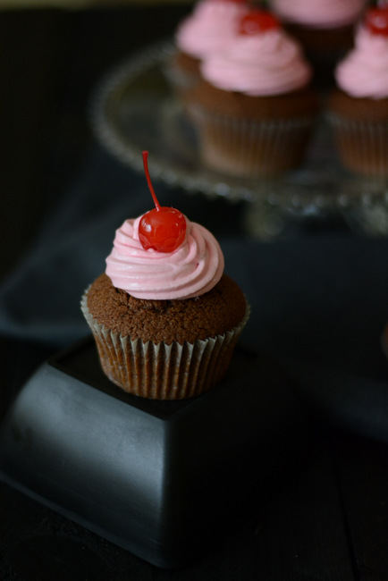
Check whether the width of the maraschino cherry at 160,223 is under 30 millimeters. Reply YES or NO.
YES
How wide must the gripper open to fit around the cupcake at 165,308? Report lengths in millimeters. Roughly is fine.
68
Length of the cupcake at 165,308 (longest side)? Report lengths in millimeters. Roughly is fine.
101
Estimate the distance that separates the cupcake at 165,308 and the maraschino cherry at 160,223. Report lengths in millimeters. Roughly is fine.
37
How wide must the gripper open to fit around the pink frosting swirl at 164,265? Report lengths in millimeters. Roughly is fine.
48
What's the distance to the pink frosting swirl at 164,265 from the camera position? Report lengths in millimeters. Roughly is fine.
481
